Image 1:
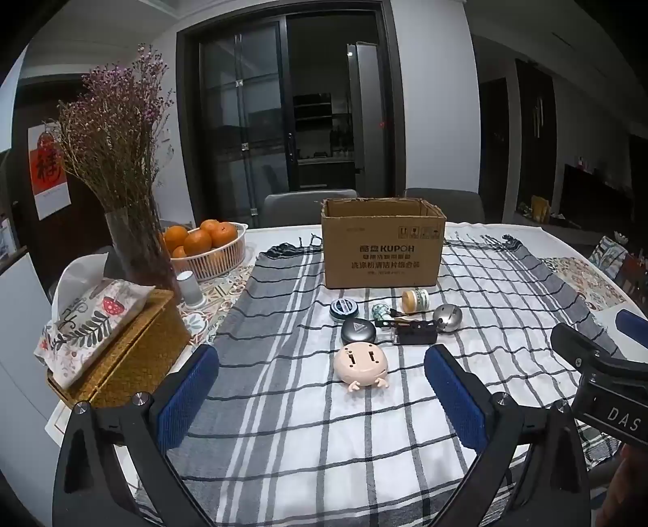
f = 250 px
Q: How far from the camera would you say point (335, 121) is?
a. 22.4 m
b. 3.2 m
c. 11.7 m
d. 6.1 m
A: b
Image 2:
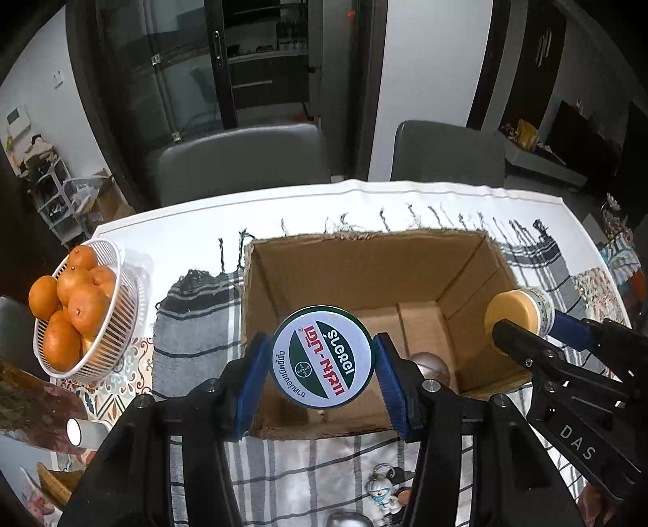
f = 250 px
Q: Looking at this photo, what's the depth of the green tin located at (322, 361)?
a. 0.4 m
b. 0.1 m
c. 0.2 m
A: b
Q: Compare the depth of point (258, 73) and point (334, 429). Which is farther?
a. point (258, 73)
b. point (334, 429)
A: a
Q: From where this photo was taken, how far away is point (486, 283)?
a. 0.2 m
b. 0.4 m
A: a
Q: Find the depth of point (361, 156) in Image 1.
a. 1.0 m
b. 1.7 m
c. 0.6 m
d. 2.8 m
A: b
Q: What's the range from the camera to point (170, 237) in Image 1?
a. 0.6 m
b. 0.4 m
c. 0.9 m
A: a
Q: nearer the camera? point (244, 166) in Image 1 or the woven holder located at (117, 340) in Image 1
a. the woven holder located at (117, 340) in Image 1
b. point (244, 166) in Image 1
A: a
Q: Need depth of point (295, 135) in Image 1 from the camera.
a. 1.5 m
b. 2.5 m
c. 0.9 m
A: a
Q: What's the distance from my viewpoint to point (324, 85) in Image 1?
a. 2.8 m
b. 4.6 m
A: a
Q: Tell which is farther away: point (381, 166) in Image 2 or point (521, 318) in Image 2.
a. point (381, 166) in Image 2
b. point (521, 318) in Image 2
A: a
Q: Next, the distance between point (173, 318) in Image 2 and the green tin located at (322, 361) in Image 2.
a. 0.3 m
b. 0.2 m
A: a
